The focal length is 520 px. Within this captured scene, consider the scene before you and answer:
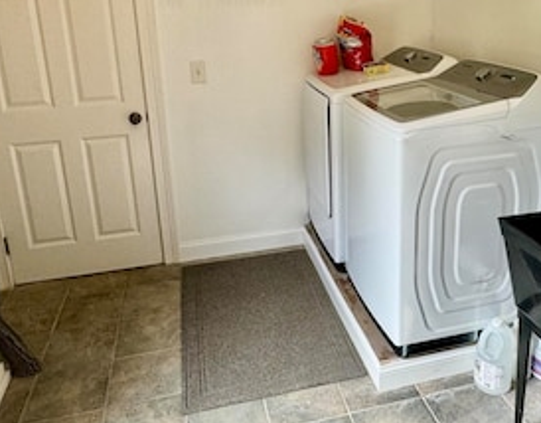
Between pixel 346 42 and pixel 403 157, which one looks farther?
pixel 346 42

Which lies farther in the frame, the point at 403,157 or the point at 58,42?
the point at 58,42

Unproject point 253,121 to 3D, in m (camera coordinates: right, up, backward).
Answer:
(-0.08, 0.50, -2.77)

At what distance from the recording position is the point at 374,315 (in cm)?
218

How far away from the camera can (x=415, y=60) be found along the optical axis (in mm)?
2396

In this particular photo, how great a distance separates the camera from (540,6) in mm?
1873

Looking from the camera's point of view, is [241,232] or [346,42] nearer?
[346,42]

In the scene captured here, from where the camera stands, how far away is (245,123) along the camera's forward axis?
2.76 m

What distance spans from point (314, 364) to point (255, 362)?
0.78 ft

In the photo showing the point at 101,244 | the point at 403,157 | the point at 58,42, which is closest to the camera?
the point at 403,157

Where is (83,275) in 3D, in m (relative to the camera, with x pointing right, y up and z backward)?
(-0.99, -0.32, -2.92)

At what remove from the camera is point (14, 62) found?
2443 mm

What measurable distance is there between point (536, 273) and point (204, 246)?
1914 mm

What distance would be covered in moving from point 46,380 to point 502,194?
1.88 m

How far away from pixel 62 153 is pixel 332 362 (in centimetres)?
166

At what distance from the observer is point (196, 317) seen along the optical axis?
2.49 metres

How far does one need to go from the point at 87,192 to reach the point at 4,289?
0.64 m

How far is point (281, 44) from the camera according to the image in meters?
2.62

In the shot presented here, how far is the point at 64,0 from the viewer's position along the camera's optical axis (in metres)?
2.37

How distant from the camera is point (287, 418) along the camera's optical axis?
1.91 m

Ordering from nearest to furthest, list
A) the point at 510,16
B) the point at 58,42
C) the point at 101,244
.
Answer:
the point at 510,16, the point at 58,42, the point at 101,244

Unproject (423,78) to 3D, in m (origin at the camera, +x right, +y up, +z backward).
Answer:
(0.67, 0.59, -2.16)

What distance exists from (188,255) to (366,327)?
1199 millimetres
